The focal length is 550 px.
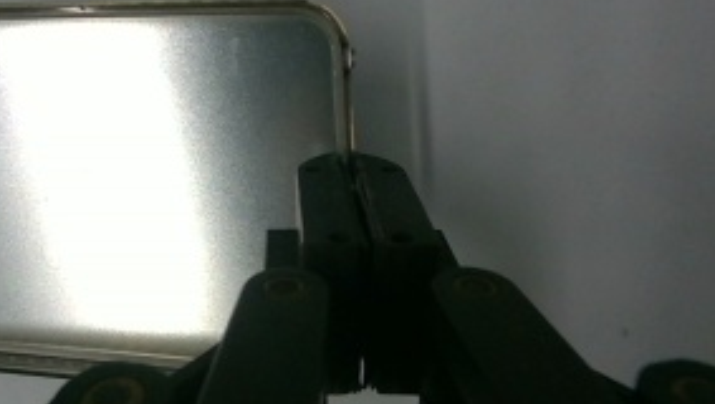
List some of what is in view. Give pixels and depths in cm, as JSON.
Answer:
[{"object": "silver case", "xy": [79, 150], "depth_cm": 10.2}]

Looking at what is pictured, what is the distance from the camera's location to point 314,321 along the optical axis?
6.2 cm

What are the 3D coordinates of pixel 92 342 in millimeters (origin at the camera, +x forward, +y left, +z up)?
(118, 59, -31)

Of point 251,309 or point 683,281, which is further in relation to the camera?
point 683,281

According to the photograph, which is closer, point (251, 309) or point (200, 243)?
point (251, 309)

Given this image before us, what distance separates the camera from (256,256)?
0.350 feet

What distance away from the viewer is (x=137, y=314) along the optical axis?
0.114 meters

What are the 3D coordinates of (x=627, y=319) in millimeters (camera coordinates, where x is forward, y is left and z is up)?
(123, -56, -24)

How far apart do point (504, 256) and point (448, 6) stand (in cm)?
5.6

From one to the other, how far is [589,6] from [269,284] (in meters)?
0.087

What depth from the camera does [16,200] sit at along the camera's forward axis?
4.23 inches

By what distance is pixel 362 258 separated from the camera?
2.95 inches

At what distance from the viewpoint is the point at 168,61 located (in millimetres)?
96

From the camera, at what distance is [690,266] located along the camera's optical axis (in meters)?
0.117

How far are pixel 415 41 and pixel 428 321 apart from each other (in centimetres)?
7.1

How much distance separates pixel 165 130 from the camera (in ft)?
0.326

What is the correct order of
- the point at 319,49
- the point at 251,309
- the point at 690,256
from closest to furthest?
the point at 251,309 → the point at 319,49 → the point at 690,256

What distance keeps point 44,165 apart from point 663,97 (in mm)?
123
